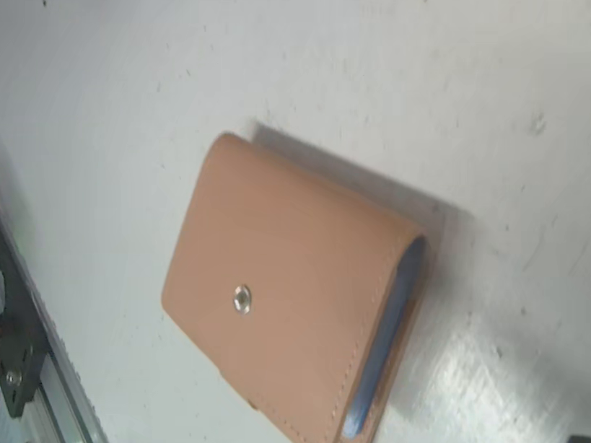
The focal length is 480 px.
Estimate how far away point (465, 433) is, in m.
0.140
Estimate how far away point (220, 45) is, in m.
0.226
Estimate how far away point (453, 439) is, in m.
0.142
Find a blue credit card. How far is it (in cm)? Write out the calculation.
Location: (408, 270)
Opposite edges: (350, 438), (420, 237)
Apparent size = sqrt((420 - 350)^2 + (438 - 237)^2) = 213 px
Real size ≈ 6.7 cm
Distance = focal length * real size / apparent size = 480 * 6.7 / 213 = 15.1 cm
